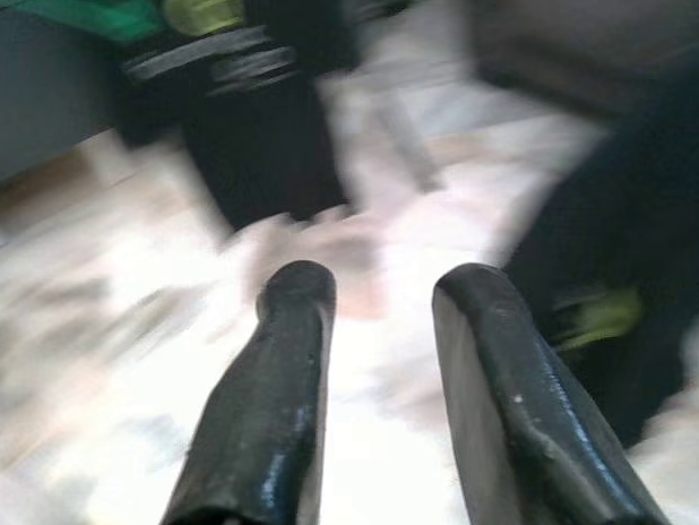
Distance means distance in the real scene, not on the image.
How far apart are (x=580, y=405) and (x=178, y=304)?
1.070m

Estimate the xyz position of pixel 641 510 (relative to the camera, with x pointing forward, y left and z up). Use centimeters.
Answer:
(6.5, -4.2, -3.6)

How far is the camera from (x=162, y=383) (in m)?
0.936

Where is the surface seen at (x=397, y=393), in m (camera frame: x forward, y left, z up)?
(0.883, -0.093, -0.253)

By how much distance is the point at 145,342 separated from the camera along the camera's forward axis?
3.271ft

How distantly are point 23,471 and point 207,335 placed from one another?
1.352 feet

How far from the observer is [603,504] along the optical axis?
0.067 meters

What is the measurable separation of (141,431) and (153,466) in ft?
0.242

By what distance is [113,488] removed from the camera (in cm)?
83.1

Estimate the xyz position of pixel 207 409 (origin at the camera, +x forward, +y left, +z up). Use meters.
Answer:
(0.071, 0.022, -0.023)

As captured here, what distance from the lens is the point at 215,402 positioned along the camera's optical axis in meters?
0.070

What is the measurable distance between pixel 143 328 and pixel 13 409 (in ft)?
0.948

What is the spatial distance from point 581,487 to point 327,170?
0.867 metres

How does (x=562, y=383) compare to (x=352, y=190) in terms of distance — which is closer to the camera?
(x=562, y=383)

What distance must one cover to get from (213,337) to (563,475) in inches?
38.60

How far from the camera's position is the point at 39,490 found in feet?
2.759

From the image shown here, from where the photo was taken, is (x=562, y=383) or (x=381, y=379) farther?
(x=381, y=379)

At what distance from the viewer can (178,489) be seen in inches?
2.87

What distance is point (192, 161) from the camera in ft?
2.929

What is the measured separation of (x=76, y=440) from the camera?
0.883 m
